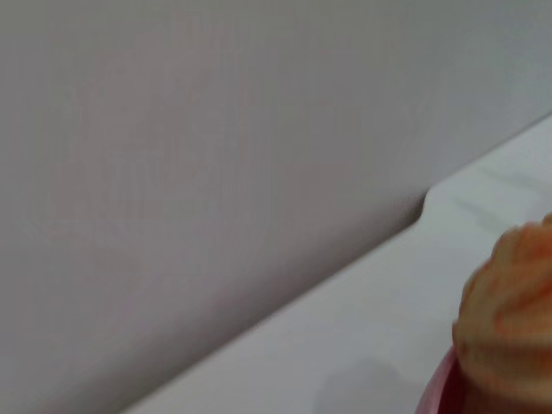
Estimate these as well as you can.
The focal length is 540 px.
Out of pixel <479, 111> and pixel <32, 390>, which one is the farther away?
Pixel <479, 111>.
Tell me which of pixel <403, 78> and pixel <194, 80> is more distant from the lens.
Pixel <403, 78>.
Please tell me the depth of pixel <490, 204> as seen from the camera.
Approximately 46.9cm.
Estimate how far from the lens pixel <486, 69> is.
Approximately 45.3cm.
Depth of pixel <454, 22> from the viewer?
Approximately 39.0cm.
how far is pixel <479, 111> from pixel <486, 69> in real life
Approximately 4.2cm.
